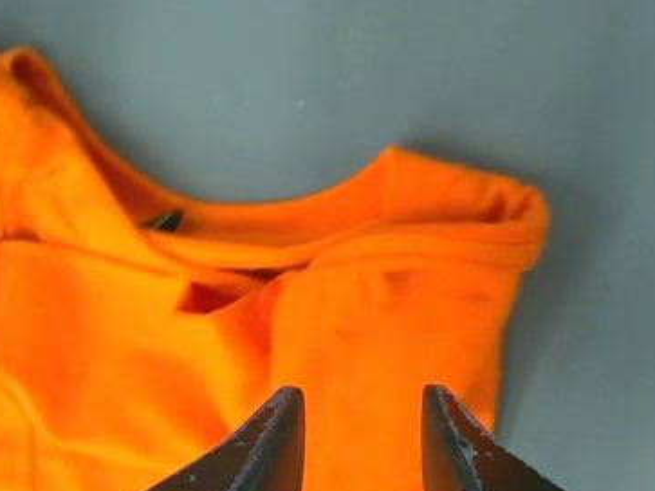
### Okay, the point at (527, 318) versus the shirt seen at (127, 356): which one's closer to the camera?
point at (527, 318)

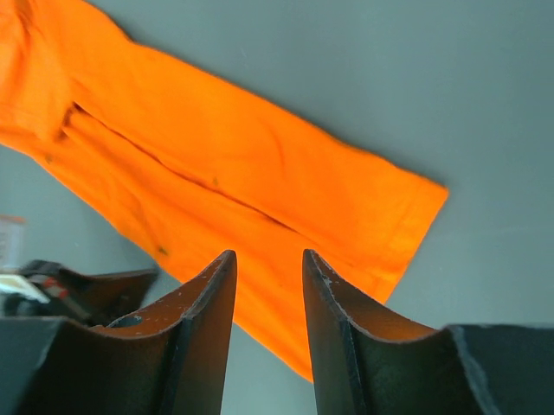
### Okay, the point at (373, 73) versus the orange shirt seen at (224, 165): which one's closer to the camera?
point at (373, 73)

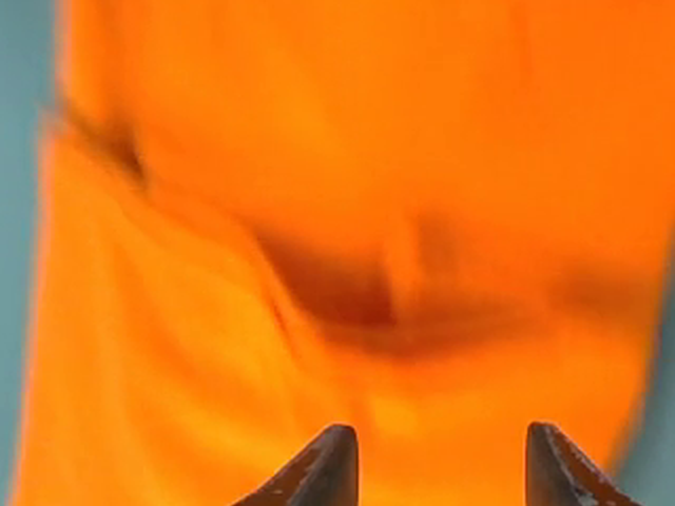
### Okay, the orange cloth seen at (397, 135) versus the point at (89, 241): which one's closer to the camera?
orange cloth seen at (397, 135)

